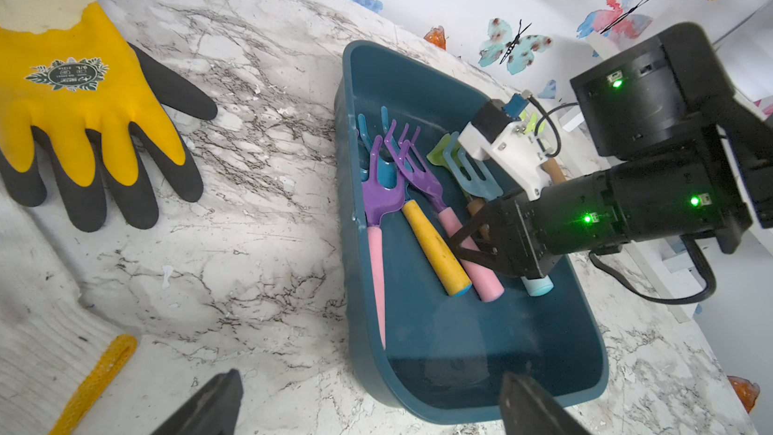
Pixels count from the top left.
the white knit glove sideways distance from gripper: 18.0cm to the left.
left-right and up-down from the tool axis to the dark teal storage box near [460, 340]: 8.6cm to the right, then 15.1cm down.
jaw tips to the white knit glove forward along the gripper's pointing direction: 4.8cm.
